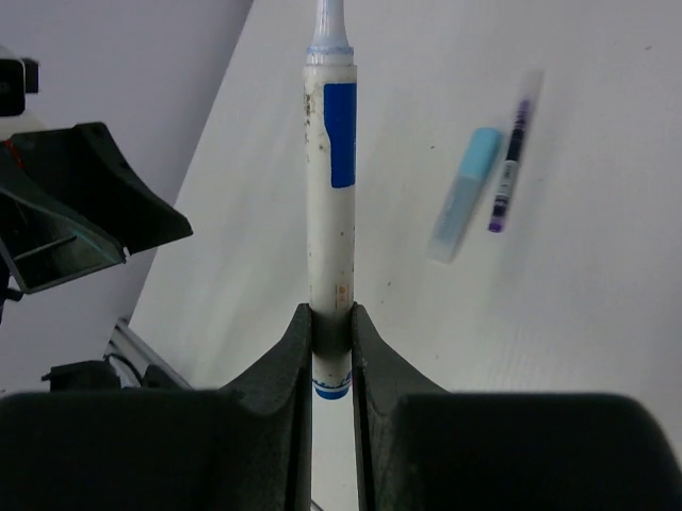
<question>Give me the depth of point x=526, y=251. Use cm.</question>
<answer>The distance from the camera to point x=526, y=251 is 30.6 cm.</answer>
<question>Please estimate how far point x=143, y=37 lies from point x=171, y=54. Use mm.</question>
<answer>As the crow flies, point x=143, y=37 to point x=171, y=54 is 52 mm.</answer>
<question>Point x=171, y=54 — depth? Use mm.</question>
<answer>Looking through the camera, point x=171, y=54 is about 769 mm away.</answer>
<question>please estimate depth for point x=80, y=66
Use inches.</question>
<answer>Point x=80, y=66 lies at roughly 26.7 in from the camera.</answer>
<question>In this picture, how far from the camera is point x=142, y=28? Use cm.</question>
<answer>Point x=142, y=28 has a depth from the camera of 72.9 cm.</answer>
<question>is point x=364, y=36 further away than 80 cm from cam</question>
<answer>no</answer>
